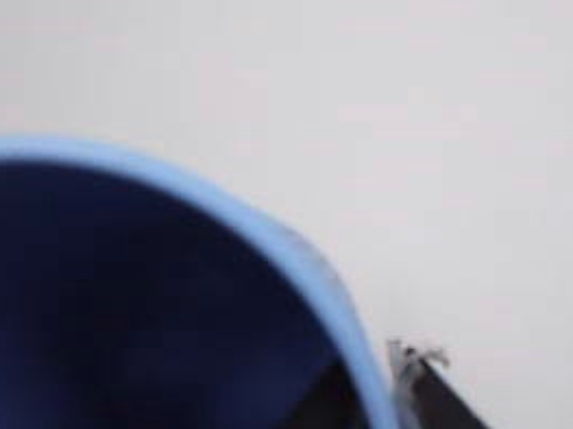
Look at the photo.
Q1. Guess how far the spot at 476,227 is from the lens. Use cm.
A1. 86.6 cm.

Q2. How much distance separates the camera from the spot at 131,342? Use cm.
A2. 20.7 cm.

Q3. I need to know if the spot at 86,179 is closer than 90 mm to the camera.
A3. no

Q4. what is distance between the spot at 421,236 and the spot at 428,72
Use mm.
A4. It comes to 149 mm.

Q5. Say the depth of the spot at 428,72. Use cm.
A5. Roughly 84.4 cm.

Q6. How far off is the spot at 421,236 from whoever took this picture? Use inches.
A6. Roughly 34.7 in.

